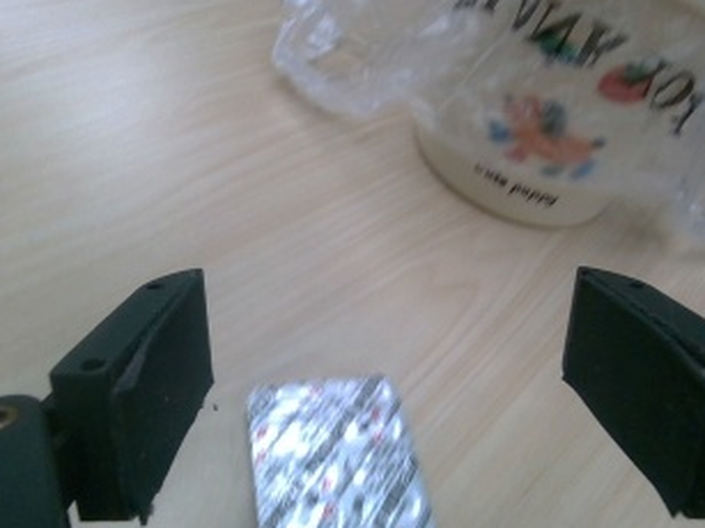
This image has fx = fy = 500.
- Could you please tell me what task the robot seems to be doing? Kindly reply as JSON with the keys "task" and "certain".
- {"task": "approaching an item on the table, perhaps to pick it up", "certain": false}
- Estimate the distance from the camera to the point at (545, 223). Round it. Don't use digits.
- Twenty-eight centimetres
- How far off is the point at (338, 106) from whoever took this picture? Round it. Don't use digits.
- Twenty-nine centimetres
- How far away from the viewer does the spot @ (341, 462) sit? Round it. Don't use digits.
- Seventeen centimetres
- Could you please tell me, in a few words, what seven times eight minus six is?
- It is fifty.
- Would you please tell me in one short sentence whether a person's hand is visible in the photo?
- No, there is no person's hand in view.
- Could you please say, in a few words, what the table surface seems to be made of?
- Light wood or wood-effect laminate
